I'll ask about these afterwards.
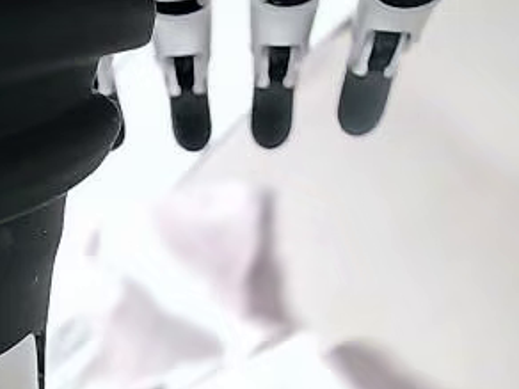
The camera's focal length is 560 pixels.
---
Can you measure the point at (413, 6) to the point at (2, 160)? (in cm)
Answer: 12.4 cm
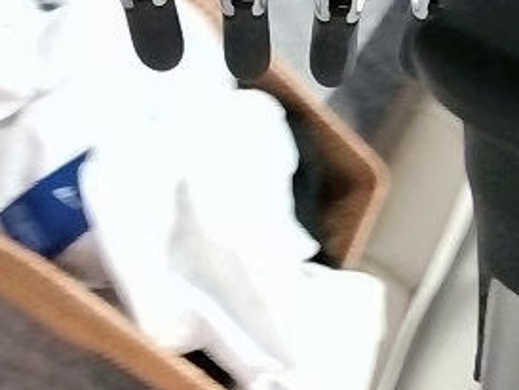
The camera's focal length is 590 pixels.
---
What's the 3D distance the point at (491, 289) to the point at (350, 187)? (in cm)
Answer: 49.4 cm
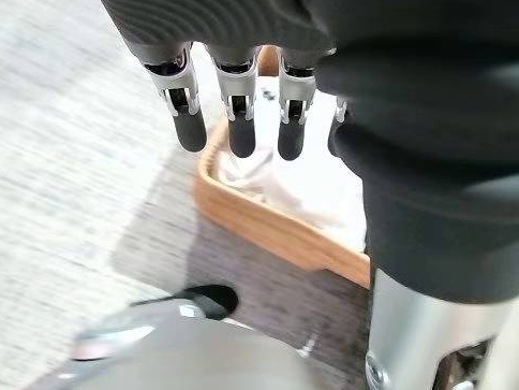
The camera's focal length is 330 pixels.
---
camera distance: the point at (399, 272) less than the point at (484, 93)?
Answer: No
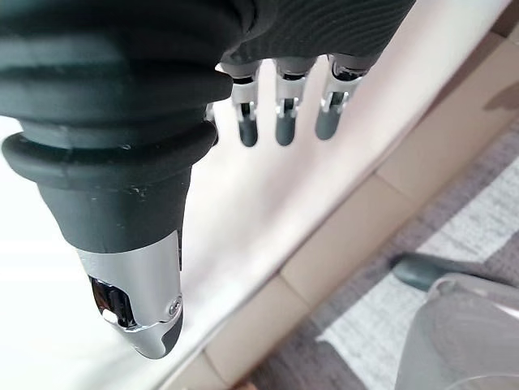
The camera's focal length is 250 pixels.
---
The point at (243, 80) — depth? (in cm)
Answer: 13.8 cm
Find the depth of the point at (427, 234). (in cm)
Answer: 52.7 cm
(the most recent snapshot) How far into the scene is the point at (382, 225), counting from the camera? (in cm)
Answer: 35.3 cm
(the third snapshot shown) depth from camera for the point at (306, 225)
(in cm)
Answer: 42.7 cm
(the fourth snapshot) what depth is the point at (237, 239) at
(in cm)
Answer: 33.3 cm
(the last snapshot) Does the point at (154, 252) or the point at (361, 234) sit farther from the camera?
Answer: The point at (361, 234)
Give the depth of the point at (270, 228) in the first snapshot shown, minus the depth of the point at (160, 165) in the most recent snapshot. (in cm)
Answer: 28.0 cm
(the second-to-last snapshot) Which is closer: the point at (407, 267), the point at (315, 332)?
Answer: The point at (407, 267)
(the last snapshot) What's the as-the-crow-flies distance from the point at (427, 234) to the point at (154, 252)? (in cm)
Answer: 60.8 cm
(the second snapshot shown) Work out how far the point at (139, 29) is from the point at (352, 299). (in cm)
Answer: 35.1 cm
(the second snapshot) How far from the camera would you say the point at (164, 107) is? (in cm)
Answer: 41.2 cm
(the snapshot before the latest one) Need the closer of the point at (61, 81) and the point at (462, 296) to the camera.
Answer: The point at (462, 296)
